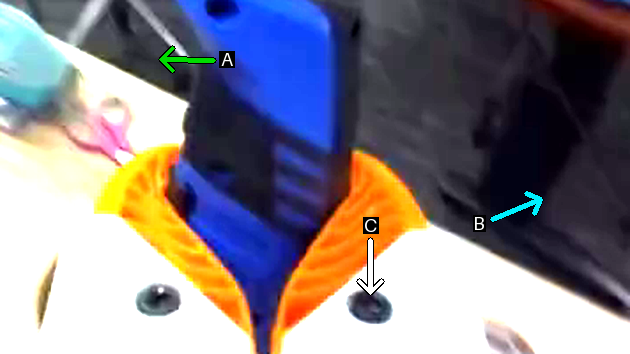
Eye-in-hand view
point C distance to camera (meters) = 0.14
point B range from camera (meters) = 1.67
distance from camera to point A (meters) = 1.89
